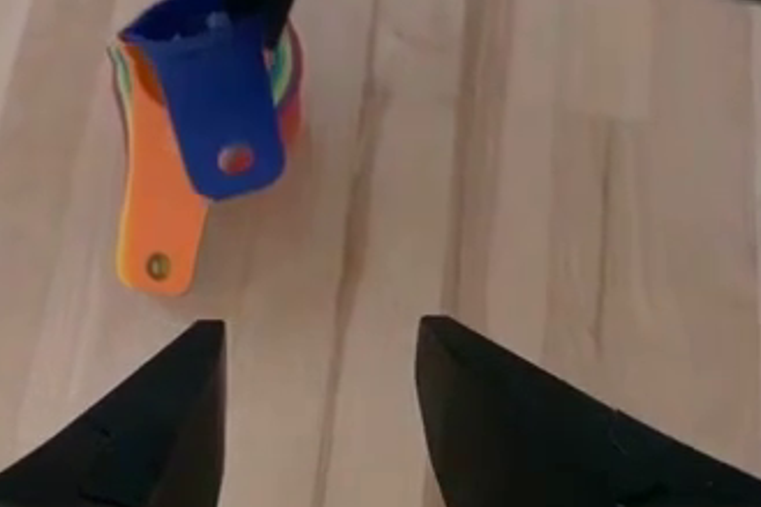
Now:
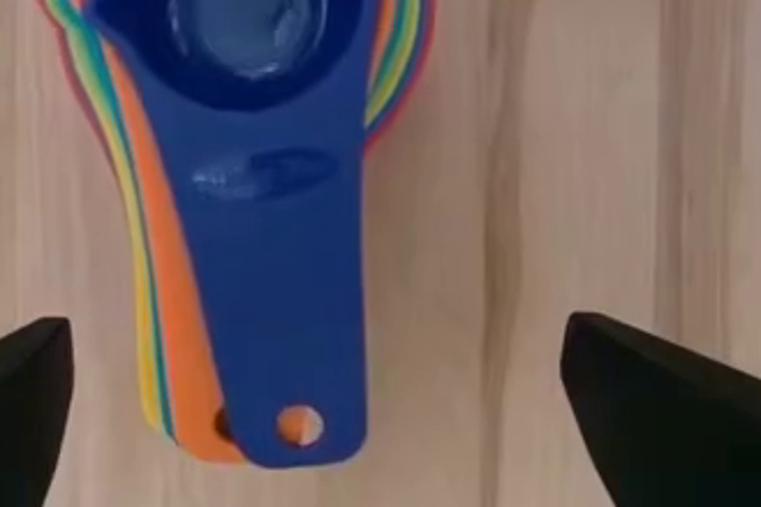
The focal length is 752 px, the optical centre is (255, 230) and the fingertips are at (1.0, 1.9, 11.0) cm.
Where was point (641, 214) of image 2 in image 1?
[438, 236]
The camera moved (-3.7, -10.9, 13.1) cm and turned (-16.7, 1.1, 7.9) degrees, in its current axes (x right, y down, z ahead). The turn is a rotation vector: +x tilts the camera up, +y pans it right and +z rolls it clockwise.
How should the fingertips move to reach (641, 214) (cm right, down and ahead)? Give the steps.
Same point in image 1: (438, 236)
Lens distortion: small
With the camera's turn undone = (438, 236) rotated by (16.7, -1.1, -7.9) degrees = (414, -14)
Parallax in y = -14 - 214 = -228 px
Pixels from centre = -14 - 230 = -244 px
Depth = (focal length * move down - pixels from centre * move ahead) / parallax = (752 * (-10.9) - (-244) * 13.1) / (-228) = (-8196.8 - (-3196.4)) / (-228) = -5000.4 / (-228) = 21.9 cm
Right of the camera = (x - centre x) * depth / focal length = (641 - 255) * 21.9 / 752 = 11.2 cm
Down from the camera = (y - centre y) * depth / focal length = (214 - 230) * 21.9 / 752 = -0.5 cm
From the fingertips = (right, down, depth) - fingertips = (11.2, -0.5, 21.9) - (1.0, 1.9, 11.0) = (10.2, -2.4, 10.9) cm
Would the fingertips close on that exact spot? no
